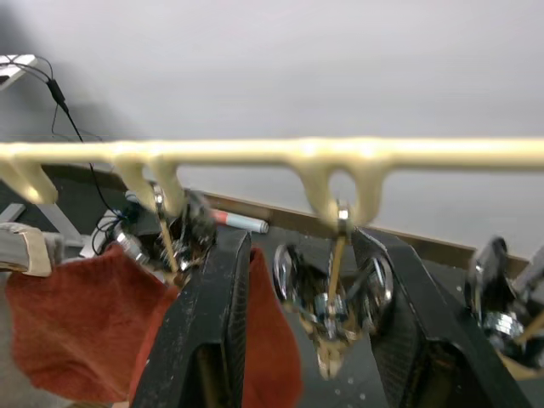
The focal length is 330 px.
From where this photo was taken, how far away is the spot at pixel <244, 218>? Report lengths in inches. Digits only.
44
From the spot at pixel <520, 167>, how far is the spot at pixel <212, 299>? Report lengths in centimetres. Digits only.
7
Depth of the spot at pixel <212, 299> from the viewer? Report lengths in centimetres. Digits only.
7
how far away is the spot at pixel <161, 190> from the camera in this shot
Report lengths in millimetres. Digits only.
100
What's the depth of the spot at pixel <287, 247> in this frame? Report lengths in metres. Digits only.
0.11
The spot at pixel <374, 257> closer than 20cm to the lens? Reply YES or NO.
YES
